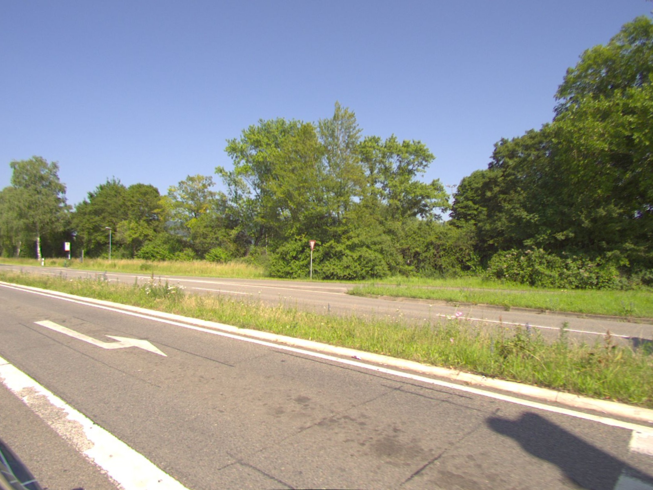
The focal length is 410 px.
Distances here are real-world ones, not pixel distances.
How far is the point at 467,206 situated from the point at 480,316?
49687 mm

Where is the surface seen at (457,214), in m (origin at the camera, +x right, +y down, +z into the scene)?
(19.51, -4.43, 61.14)

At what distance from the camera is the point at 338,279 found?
2799cm

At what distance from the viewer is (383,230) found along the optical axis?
30.6 meters

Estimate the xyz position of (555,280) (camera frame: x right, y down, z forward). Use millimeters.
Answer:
(12208, 1827, 21963)

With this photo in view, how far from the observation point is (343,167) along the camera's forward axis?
3012 centimetres

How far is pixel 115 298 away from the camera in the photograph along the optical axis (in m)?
11.7

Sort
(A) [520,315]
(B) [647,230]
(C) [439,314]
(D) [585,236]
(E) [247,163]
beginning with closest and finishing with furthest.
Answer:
(C) [439,314] < (A) [520,315] < (B) [647,230] < (D) [585,236] < (E) [247,163]

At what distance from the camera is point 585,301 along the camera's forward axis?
12789mm

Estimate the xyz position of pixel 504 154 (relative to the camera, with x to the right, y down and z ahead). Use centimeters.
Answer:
(1429, -702, 3299)

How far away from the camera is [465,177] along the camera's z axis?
60.5m

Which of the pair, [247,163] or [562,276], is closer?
[562,276]

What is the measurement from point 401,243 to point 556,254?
49.0ft

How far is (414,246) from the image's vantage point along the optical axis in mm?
36113

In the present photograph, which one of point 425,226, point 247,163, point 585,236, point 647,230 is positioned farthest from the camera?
point 247,163

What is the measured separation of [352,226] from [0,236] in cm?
7940

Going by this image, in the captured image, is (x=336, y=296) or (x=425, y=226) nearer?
(x=336, y=296)

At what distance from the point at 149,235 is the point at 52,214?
20674 millimetres

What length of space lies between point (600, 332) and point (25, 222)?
3195 inches

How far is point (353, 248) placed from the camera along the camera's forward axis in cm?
2810

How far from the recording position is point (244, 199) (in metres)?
53.9

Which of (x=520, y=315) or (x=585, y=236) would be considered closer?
(x=520, y=315)

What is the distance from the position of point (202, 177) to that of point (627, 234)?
5021cm
